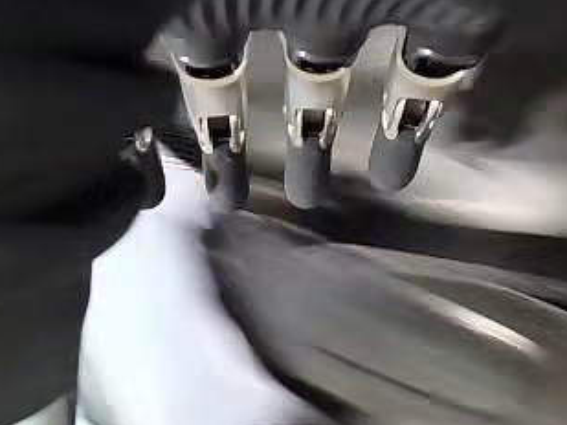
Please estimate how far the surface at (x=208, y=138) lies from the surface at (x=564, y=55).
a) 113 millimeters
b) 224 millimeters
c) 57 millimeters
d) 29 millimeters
a)
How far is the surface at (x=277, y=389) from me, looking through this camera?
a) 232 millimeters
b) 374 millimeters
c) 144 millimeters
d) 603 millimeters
b)
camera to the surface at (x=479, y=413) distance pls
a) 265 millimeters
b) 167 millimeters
a)
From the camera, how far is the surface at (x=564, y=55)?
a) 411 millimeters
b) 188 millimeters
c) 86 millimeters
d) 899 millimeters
b)
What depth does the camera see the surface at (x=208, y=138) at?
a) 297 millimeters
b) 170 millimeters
b)
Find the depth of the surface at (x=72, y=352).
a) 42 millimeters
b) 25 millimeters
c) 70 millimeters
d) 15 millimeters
c)
